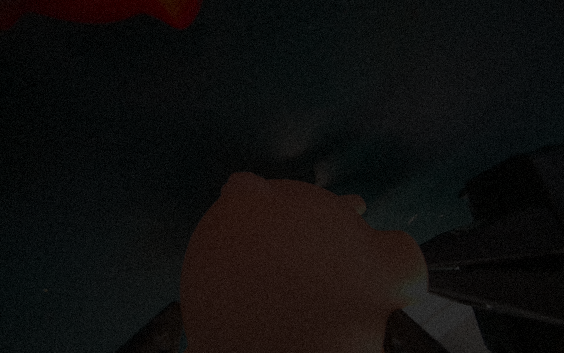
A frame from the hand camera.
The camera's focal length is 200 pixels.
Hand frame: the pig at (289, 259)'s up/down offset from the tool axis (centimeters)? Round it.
Estimate: 3 centimeters up.
